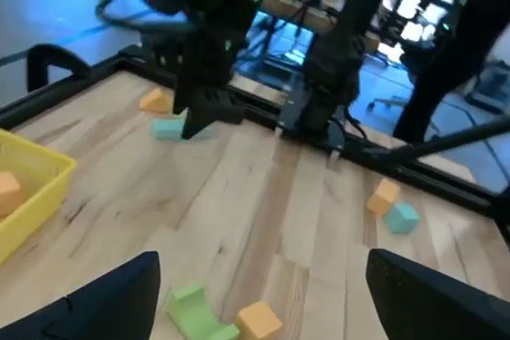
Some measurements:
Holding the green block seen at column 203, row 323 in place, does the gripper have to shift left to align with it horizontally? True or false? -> true
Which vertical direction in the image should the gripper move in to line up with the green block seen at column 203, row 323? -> down
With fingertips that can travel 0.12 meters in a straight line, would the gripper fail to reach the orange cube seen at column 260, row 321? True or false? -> true
